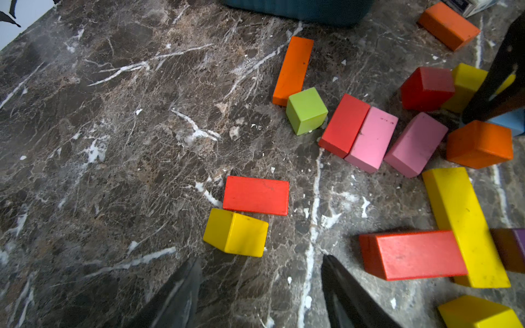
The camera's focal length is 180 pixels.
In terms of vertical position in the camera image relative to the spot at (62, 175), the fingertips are further down.
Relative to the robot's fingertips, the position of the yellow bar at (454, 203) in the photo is higher.
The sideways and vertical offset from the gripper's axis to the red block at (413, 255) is 115 mm to the right and 33 mm down.
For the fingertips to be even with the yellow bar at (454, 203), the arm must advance 64 mm.
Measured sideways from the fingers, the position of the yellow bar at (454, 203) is 171 mm to the right.
